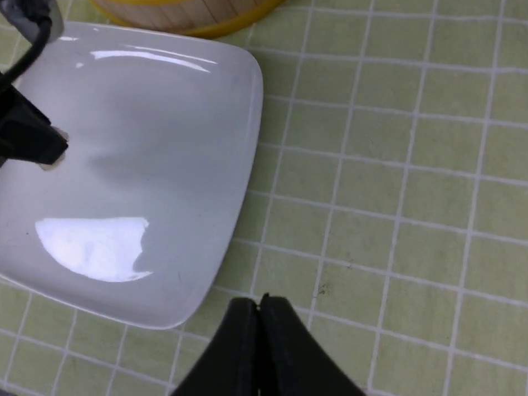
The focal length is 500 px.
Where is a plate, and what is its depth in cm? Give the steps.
Position in the image: (141, 162)
Edges: (73, 306), (167, 34)
Size in the image = sqrt((167 - 73)^2 + (306 - 34)^2) = 288 px
True size ≈ 23.8 cm
Distance = focal length * true size / size in the image = 500 * 23.8 / 288 = 41.3 cm
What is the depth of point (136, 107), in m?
0.43
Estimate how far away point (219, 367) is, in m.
0.08
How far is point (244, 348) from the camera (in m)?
0.09
